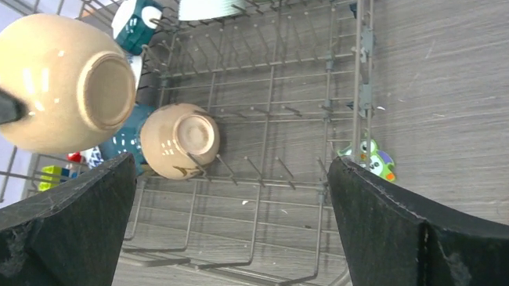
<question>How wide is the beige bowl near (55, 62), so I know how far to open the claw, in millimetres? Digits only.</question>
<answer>79</answer>
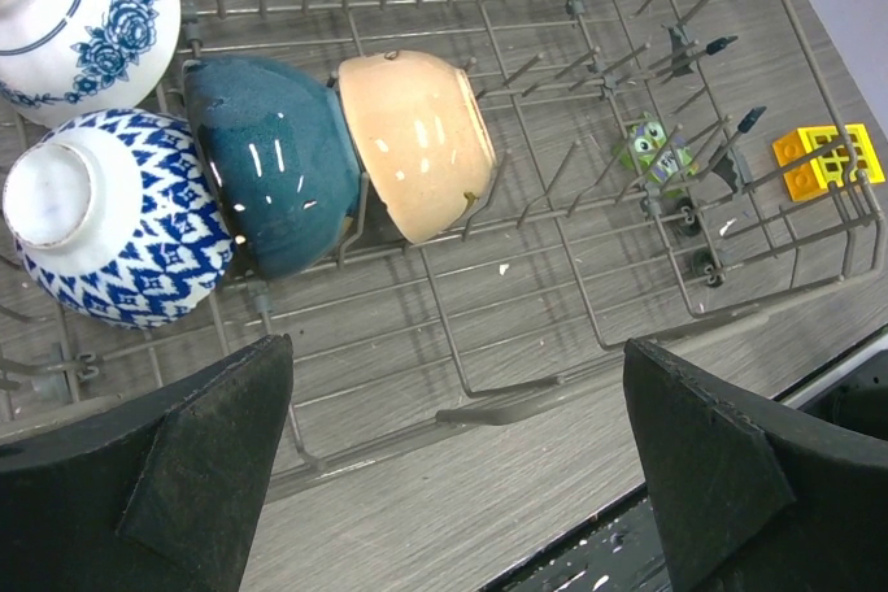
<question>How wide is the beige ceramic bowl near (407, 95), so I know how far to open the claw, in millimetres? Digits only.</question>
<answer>71</answer>
